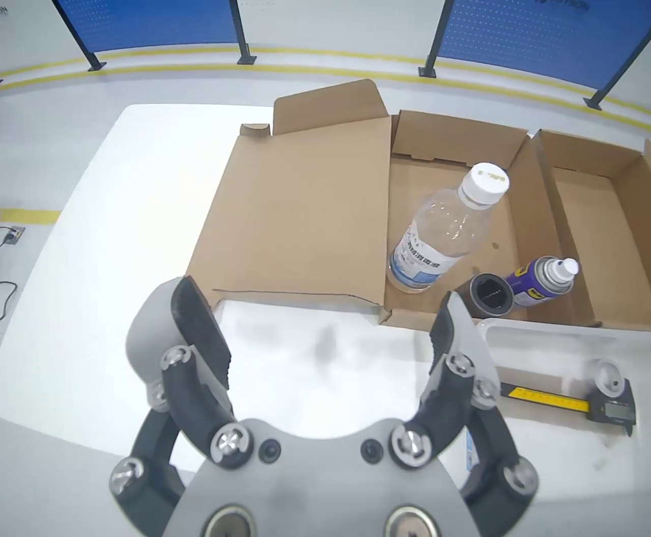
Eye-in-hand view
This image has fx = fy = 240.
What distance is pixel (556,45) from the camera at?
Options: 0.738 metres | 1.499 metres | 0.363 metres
1.499 metres

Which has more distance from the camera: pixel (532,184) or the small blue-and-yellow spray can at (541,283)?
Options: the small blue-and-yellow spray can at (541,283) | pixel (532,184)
pixel (532,184)

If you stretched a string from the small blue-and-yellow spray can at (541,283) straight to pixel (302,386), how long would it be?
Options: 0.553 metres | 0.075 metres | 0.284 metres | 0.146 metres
0.284 metres

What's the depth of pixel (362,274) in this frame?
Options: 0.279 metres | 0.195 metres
0.279 metres

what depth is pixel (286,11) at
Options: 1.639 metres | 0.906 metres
1.639 metres

